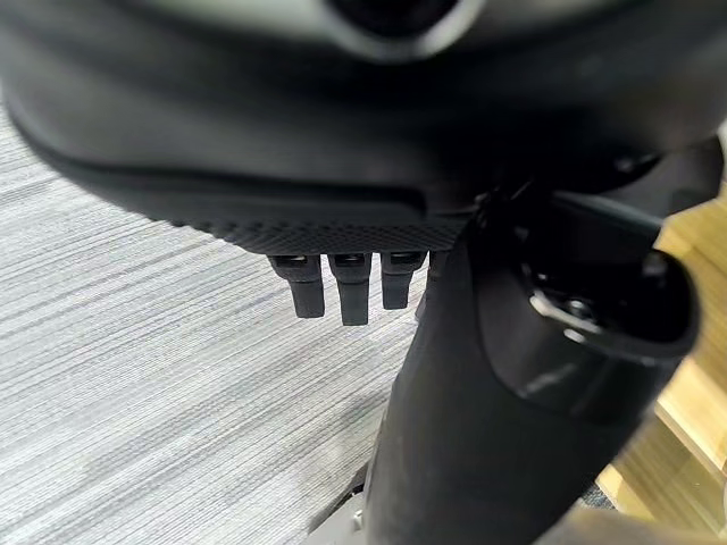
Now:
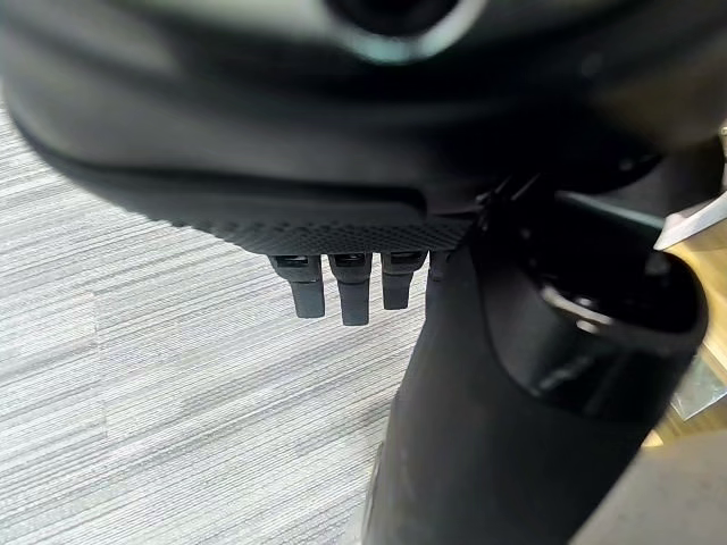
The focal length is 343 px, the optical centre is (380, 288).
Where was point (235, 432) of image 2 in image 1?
[152, 490]
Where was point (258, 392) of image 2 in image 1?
[176, 440]
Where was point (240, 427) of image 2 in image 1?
[157, 484]
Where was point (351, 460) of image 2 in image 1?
[288, 496]
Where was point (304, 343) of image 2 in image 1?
[226, 378]
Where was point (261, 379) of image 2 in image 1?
[179, 426]
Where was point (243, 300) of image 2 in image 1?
[150, 339]
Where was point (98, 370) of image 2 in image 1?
out of view
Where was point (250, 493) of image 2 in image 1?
out of view
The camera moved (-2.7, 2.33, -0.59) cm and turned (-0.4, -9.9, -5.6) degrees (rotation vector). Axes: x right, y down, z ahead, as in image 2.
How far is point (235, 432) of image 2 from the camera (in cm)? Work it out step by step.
In image 1: (152, 490)
Lens distortion: small
Without the rotation = (152, 490) rotated by (0.4, 9.9, 5.6) degrees = (214, 450)
Disparity in x = 214 - 235 = -21 px
Pixels from centre = 214 - 380 = -166 px
Depth = (focal length * move right - pixels from centre * move ahead) / disparity = (343 * (-2.7) - (-166) * (-0.59)) / (-21) = (-926.1 - 97.94) / (-21) = -1024.04 / (-21) = 48.8 cm
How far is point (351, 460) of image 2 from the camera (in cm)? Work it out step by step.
In image 1: (288, 496)
Lens distortion: small
Without the rotation = (288, 496) rotated by (0.4, 9.9, 5.6) degrees = (331, 479)
Disparity in x = 331 - 351 = -20 px
Pixels from centre = 331 - 380 = -49 px
Depth = (focal length * move right - pixels from centre * move ahead) / disparity = (343 * (-2.7) - (-49) * (-0.59)) / (-20) = (-926.1 - 28.91) / (-20) = -955.01 / (-20) = 47.8 cm
